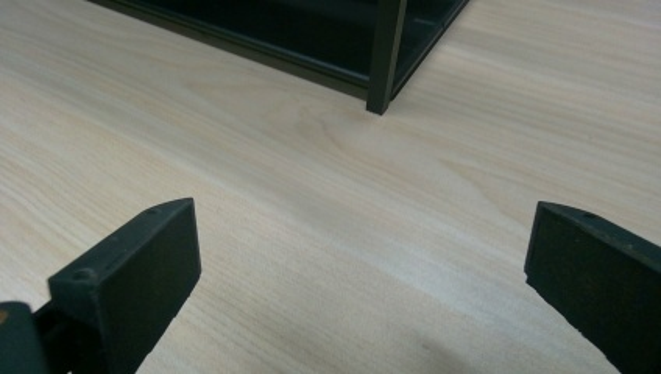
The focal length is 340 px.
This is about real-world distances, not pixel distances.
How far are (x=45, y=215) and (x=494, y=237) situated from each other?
0.926 ft

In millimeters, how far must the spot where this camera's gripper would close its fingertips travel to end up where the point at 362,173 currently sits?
132

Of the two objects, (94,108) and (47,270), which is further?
(94,108)

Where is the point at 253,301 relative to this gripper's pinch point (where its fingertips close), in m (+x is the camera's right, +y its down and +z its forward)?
(-0.050, 0.055, 0.069)

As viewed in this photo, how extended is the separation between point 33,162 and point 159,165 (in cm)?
8.8

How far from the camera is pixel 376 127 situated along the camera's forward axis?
275mm

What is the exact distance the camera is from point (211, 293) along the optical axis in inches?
7.22

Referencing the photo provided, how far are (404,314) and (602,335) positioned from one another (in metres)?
0.115

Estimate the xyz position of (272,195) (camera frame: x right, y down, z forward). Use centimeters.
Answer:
(-3.9, 0.6, 22.7)

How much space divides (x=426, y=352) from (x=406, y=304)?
1.00 inches

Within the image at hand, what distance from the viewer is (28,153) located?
0.244 m

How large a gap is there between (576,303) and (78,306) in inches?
4.02

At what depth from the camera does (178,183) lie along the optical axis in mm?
232

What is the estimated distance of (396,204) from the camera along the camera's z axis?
0.741 ft

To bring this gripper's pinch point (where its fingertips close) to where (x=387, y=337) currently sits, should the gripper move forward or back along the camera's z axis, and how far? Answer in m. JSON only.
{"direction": "forward", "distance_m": 0.060}

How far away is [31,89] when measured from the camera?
291 millimetres

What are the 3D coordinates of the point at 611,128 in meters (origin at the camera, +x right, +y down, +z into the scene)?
(0.237, -0.049, 0.282)

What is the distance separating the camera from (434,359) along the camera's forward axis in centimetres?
16.7

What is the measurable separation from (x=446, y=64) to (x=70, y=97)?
0.344m

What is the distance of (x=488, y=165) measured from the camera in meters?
0.251

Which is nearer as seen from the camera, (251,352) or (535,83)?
(251,352)

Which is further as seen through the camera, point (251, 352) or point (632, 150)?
point (632, 150)

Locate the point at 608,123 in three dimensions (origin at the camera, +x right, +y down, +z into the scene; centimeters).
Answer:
(23.7, -5.3, 28.6)

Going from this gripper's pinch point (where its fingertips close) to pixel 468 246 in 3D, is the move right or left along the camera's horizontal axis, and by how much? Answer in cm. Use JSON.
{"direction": "right", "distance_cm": 7.6}

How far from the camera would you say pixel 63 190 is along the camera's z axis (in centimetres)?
22.4
